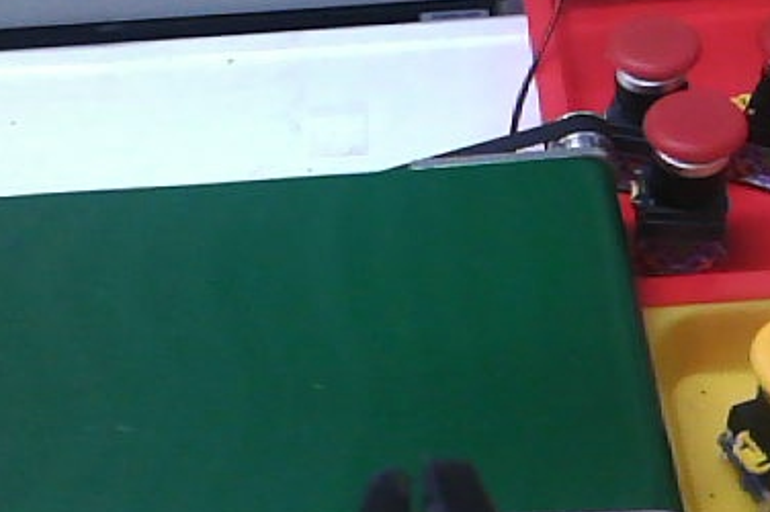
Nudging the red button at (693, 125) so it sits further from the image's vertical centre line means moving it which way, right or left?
Right.

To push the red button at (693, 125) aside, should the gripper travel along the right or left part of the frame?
Right.

